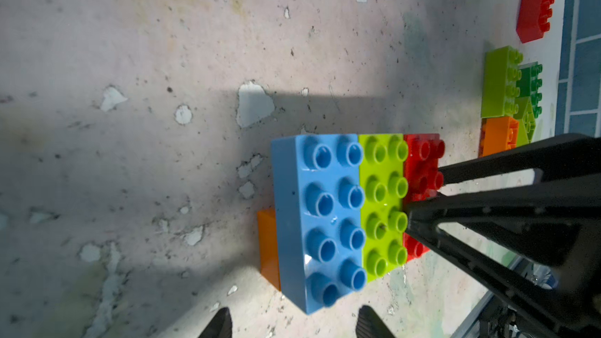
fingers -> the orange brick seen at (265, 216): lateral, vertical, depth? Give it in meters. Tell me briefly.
0.014 m left, 0.022 m up and 0.028 m forward, gripper frame.

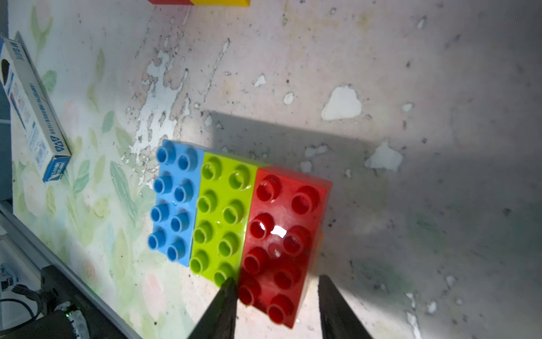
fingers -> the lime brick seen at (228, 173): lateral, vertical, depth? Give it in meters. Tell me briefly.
0.022 m left, 0.048 m up and 0.019 m forward, gripper frame.

